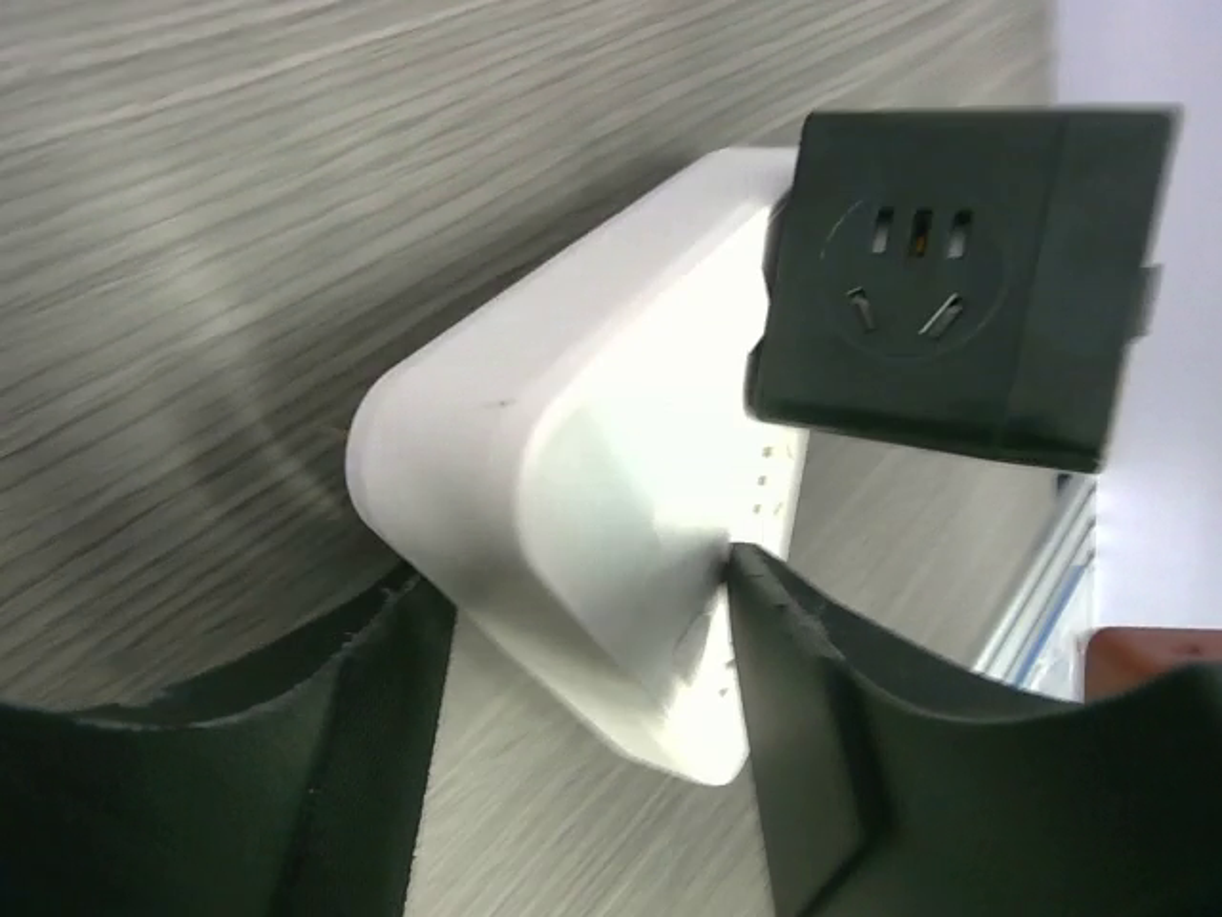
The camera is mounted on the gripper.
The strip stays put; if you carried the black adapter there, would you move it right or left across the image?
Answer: left
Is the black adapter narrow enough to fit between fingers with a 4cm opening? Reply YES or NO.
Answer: NO
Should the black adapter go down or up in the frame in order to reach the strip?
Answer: down
